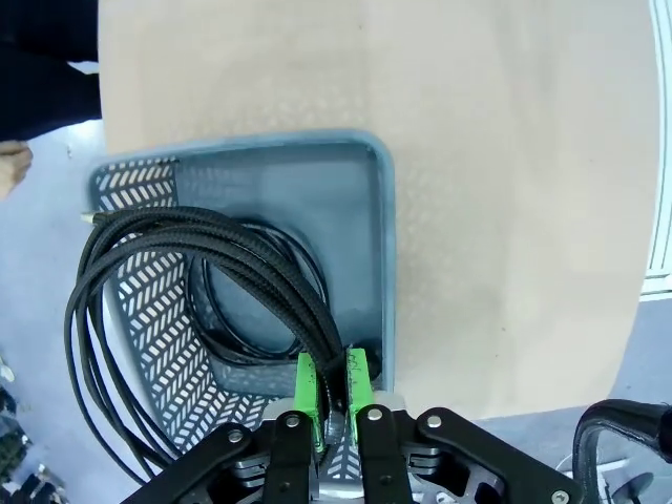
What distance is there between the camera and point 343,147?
322mm

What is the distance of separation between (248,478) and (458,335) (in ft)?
1.067

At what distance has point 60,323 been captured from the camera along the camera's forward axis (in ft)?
5.469

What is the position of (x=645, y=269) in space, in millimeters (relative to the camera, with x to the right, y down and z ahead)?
(346, 14, 322)

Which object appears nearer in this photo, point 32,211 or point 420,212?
point 420,212

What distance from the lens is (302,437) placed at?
3.60 inches

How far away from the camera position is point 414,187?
1.086 ft

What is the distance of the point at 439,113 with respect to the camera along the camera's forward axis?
30.6 cm

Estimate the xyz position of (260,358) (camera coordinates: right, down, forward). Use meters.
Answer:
(-0.078, 0.107, 0.385)

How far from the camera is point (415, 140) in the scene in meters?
0.316

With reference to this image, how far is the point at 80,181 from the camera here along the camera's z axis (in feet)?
4.383

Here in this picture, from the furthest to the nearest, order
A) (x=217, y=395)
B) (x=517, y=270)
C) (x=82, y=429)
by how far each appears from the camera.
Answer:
1. (x=82, y=429)
2. (x=217, y=395)
3. (x=517, y=270)

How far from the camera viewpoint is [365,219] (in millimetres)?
343

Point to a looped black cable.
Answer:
(200,263)

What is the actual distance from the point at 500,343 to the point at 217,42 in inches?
16.39

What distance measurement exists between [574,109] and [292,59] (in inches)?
10.37

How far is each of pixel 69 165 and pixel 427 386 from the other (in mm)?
1634

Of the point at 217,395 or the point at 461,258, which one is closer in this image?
the point at 461,258
